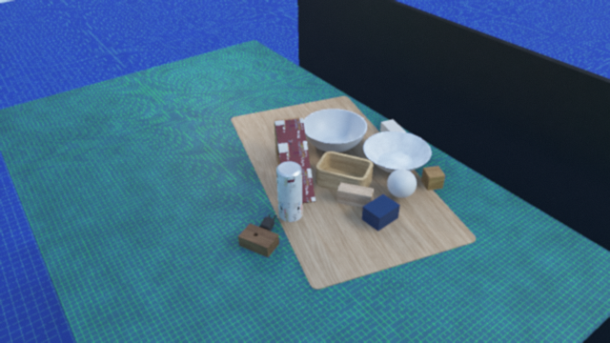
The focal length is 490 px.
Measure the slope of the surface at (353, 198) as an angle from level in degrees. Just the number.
89
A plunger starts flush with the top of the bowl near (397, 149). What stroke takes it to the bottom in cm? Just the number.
4.0
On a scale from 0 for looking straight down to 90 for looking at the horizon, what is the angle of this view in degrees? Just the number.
53
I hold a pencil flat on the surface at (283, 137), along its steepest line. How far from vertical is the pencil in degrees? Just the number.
51
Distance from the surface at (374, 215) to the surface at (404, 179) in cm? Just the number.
12.3
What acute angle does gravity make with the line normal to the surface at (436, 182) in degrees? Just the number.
89
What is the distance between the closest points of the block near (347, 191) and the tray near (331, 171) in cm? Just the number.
0.8
